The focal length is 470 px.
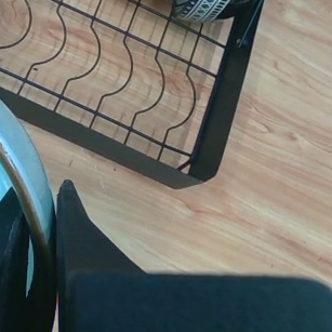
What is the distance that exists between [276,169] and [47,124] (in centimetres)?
25.1

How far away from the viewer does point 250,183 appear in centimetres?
50.6

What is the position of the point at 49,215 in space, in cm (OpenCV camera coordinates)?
(-2.8, 1.2, 11.0)

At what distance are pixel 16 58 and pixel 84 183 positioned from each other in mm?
134

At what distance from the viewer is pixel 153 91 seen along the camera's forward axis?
0.475m

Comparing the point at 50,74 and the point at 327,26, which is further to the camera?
the point at 327,26

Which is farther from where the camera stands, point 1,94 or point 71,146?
point 71,146

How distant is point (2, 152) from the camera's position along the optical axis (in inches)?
3.84

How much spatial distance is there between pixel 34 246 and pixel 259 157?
0.432m

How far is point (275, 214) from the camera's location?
51.1cm

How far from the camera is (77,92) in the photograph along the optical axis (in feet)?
1.442

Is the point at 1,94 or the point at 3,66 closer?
the point at 1,94

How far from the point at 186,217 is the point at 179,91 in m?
0.128

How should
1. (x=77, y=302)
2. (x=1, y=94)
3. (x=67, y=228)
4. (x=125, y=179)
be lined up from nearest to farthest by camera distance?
(x=77, y=302) → (x=67, y=228) → (x=1, y=94) → (x=125, y=179)

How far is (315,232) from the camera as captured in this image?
529mm

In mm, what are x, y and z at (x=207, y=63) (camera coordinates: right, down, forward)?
(41, -107, 497)

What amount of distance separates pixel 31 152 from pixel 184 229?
1.183ft

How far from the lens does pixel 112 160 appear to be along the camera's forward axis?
44.3cm

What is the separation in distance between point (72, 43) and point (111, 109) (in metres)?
0.076

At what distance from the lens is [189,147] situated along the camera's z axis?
470 mm

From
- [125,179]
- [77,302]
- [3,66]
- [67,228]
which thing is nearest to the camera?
[77,302]

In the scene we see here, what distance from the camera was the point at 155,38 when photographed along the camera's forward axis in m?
0.486

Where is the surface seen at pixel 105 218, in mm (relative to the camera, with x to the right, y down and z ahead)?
(-57, 48, 429)
